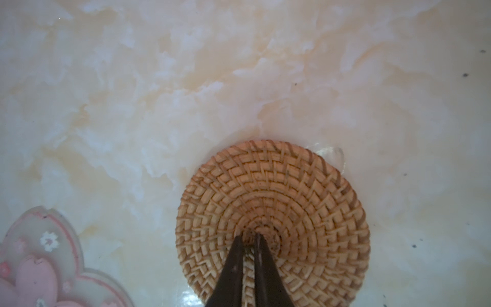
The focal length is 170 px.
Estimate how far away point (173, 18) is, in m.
0.104
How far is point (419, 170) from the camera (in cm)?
9.0
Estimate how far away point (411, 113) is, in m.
0.089
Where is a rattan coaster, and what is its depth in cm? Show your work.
Pixel: (292, 186)
Edges: (176, 218), (368, 227)
Span in pixels = √((368 − 176)² + (227 − 218)²) = 192 px
Real span ≈ 10.6 cm
Depth = focal length × real span ÷ span in pixels = 170 × 10.6 ÷ 192 = 9.4 cm
